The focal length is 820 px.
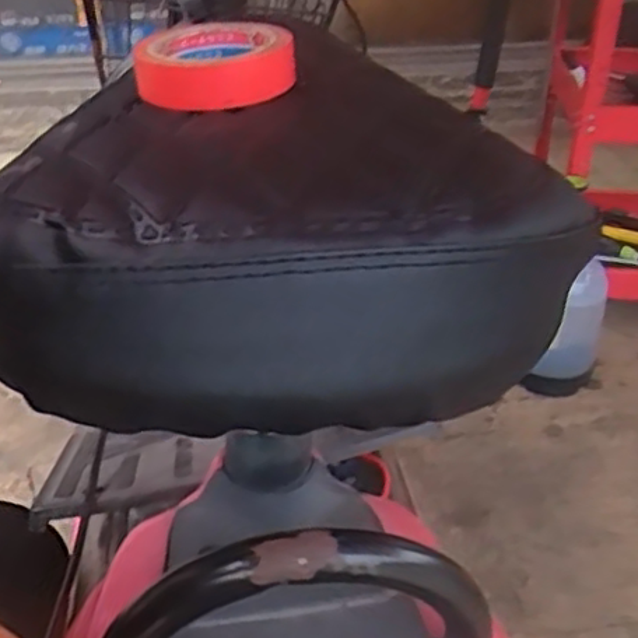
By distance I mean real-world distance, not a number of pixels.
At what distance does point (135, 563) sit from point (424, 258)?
27.2 centimetres

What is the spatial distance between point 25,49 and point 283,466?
6.316 ft

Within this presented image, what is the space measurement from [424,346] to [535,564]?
3.053 ft

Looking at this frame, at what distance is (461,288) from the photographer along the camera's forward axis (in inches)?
8.81

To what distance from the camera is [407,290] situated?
0.22 metres

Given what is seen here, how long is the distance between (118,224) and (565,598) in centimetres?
95.7

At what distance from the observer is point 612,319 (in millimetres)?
1570

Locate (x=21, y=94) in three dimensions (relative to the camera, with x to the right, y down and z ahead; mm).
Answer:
(-691, -523, 1880)

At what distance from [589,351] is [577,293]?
0.460 feet

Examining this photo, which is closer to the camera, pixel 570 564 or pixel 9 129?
pixel 570 564

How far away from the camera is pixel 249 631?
0.35 meters

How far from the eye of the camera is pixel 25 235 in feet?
0.72

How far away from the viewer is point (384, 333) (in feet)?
0.72

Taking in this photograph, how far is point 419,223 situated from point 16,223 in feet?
0.36

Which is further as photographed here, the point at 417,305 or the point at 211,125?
the point at 211,125

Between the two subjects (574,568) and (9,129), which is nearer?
(574,568)

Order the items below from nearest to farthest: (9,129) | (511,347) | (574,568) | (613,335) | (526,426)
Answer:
(511,347) < (574,568) < (526,426) < (613,335) < (9,129)

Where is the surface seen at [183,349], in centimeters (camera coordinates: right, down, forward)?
(-3.5, 0.8, 21.4)

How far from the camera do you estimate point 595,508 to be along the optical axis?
1143 mm

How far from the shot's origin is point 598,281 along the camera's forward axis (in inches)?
50.36

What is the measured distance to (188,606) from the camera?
286 millimetres

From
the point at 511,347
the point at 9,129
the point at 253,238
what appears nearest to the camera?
the point at 253,238

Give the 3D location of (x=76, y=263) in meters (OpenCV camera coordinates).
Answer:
(-0.063, -0.014, 0.212)
